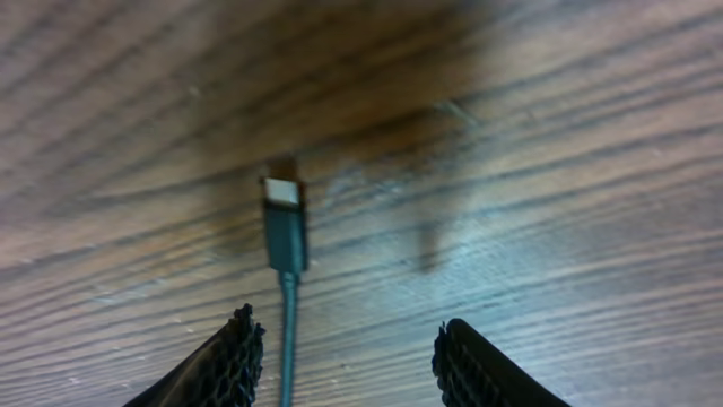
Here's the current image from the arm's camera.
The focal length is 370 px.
From the look of it, point (x=708, y=128) is 0.09m from the camera.
Measured from the camera, point (x=343, y=312) sits behind point (x=237, y=164) by 0.02m.
The image puts point (x=616, y=218) at a depth of 0.10m.
The range from the camera to point (x=321, y=297) is 0.12m.
Point (x=496, y=122) appears at a camera distance of 0.09m.
The camera sees point (x=454, y=245) at a depth of 0.11m.
